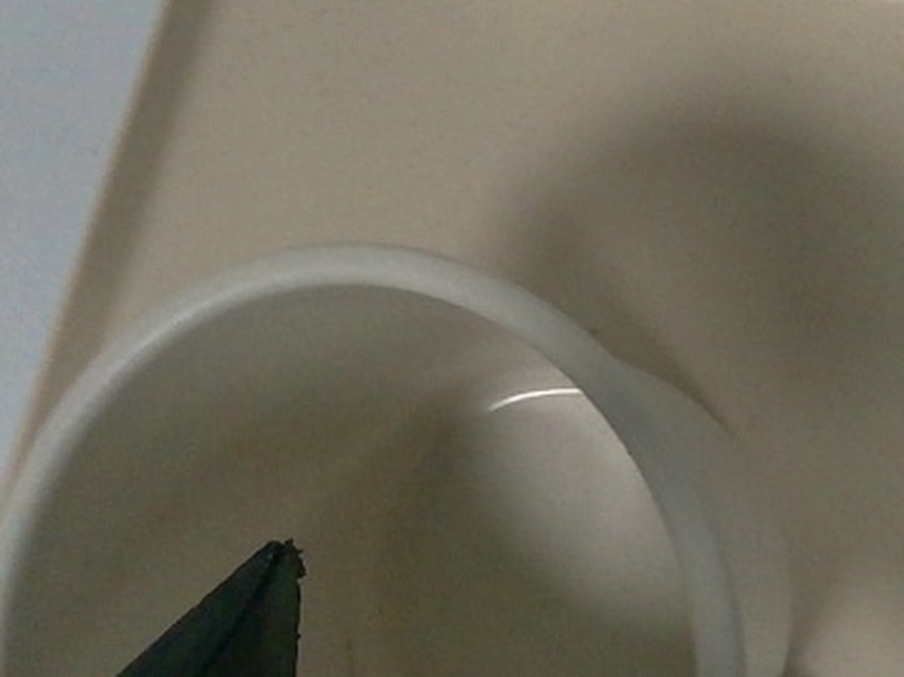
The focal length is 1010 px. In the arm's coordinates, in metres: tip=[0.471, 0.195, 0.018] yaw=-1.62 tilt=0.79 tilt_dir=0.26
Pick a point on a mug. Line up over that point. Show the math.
Mug: at (544, 625)
Spot straight below the gripper: (668, 548)
Gap right in the image ≈ -0.040 m
Gap up in the image ≈ -0.014 m
Image right, in the arm's axes = (cos(yaw), sin(yaw)) = (cos(-1.62), sin(-1.62)) = (-0.049, -0.999)
Image up, in the arm's axes = (-sin(yaw), cos(yaw)) = (0.999, -0.049)
Move = gap right * image right + gap up * image up = -0.040 * (-0.049, -0.999) + (-0.014) * (0.999, -0.049) = (-0.012, 0.041) m
New position = tip + move = (0.471, 0.195) + (-0.012, 0.041) = (0.459, 0.236) m
Distance to move = sqrt((-0.012)^2 + 0.041^2) = 0.043 m
Lined up before the move (within 0.02 m)? 0.043 >= 0.02, so no
